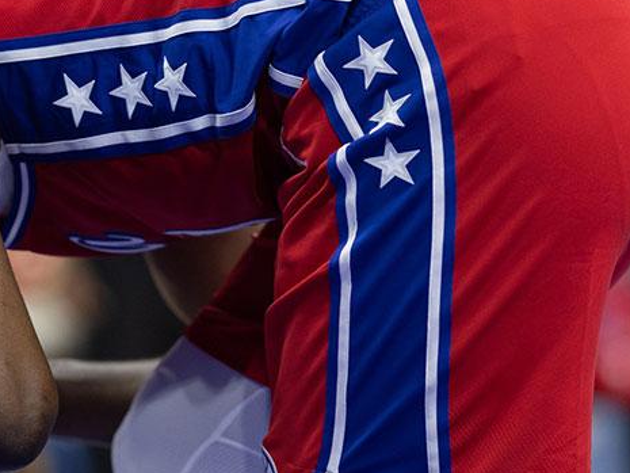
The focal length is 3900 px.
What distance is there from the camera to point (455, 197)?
3649 mm

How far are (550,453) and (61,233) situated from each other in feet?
2.94

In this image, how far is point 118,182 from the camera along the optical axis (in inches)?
161

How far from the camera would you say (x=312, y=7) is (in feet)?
12.4

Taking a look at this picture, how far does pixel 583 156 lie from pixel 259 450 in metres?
0.94

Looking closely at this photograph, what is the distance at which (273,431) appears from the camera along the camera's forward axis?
3.87 meters

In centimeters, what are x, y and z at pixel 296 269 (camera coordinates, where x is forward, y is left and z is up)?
(384, 2, -3)

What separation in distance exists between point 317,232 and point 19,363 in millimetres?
320

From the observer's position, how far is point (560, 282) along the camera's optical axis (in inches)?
144

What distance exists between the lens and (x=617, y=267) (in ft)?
12.9

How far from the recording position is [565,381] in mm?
3669

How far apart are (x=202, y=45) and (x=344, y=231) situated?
0.88 feet

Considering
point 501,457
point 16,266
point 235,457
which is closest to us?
point 501,457

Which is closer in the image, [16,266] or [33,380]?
[33,380]

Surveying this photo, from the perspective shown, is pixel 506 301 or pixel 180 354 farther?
pixel 180 354

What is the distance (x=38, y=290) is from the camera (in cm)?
1232

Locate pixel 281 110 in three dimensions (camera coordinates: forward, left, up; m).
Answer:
(3.96, 0.03, 0.13)

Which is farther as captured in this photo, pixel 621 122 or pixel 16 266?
pixel 16 266

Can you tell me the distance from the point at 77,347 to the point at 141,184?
8.49 metres

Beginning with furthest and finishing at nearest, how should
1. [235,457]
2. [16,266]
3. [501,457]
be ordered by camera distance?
[16,266]
[235,457]
[501,457]

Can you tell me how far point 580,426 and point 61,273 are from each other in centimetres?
901

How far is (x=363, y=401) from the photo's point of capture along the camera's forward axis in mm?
3678

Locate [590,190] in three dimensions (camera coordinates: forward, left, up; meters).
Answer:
(3.68, -0.26, 0.04)
